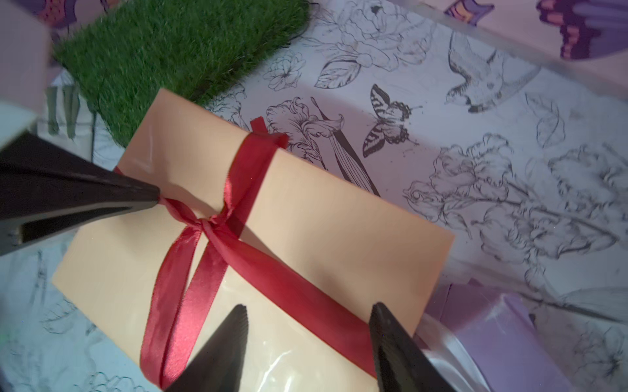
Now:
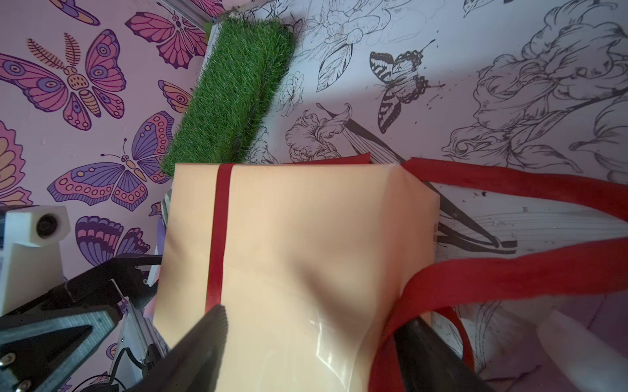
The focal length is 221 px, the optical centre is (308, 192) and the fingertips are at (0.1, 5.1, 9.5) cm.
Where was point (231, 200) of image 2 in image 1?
[265, 180]
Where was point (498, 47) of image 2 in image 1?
[456, 139]
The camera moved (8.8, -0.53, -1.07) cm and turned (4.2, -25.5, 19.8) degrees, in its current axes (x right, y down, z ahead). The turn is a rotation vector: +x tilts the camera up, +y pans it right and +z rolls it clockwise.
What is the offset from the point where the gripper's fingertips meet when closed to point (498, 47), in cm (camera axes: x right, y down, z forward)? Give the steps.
In image 1: (456, 139)
Lens distortion: small
Corrected for the turn = (456, 139) rotated by (-4.2, 25.5, -19.8) degrees = (617, 38)
Shift in x = 617 - 498 = 119 px
Pixels from centre = 617 - 308 = 309 px
Depth = (focal length * move right - pixels from centre * move ahead) / shift = (221 * 8.8 - 309 * (-1.07)) / 119 = (1944.8 - (-330.63)) / 119 = 2275.43 / 119 = 19.1 cm
Right of the camera ≈ 16.6 cm
Down from the camera ≈ -11.7 cm
Offset = (right, down, depth) - fingertips = (16.6, -11.7, 19.1) - (0.1, 5.1, 9.5) = (16.5, -16.8, 9.6) cm
Would the fingertips close on that exact spot? no
